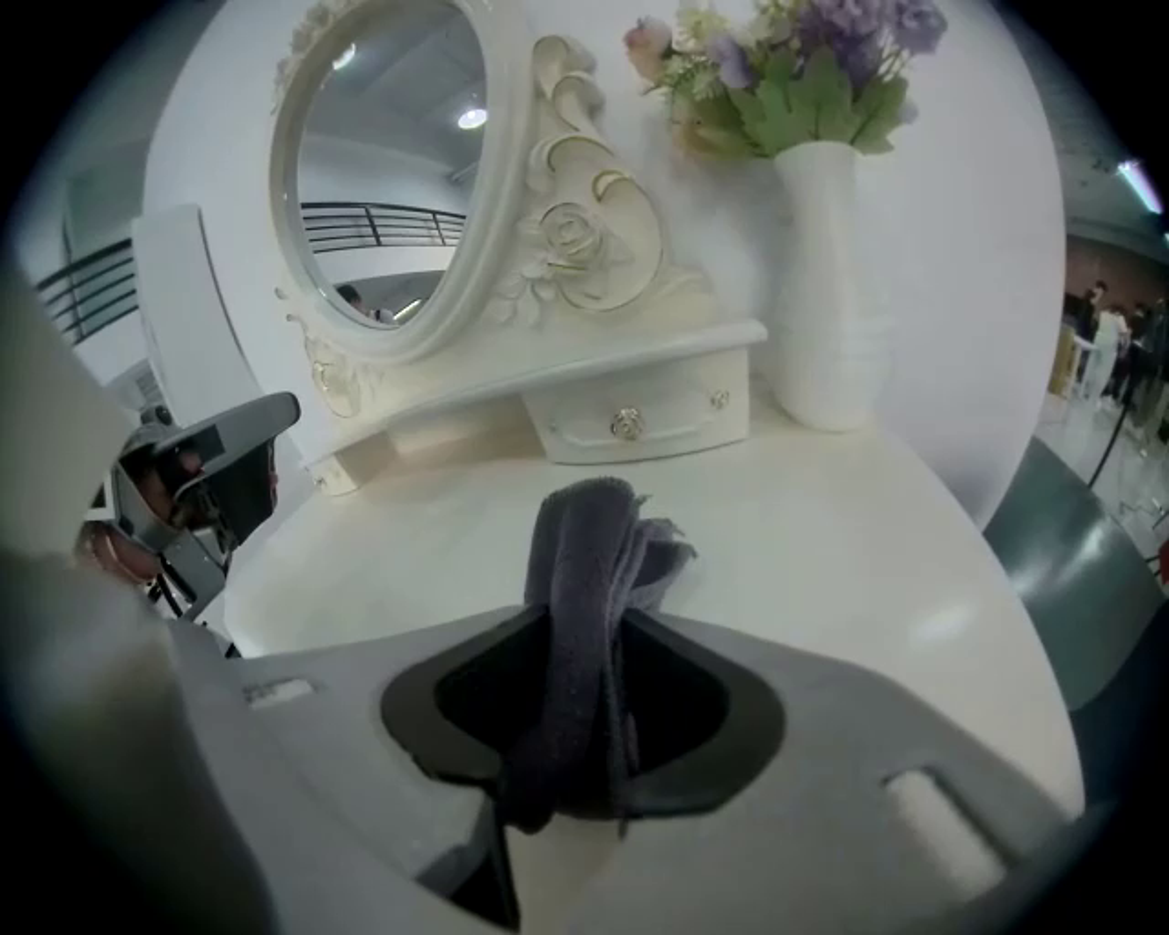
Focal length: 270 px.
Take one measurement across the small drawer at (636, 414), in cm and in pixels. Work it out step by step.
Real size ≈ 16.5 cm
Endpoints: (540, 434), (746, 393)
Size in the image = √((746 - 540)² + (434 - 393)²) = 210 px
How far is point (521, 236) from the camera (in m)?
0.231
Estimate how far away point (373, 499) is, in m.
0.339
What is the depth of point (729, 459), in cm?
18.9
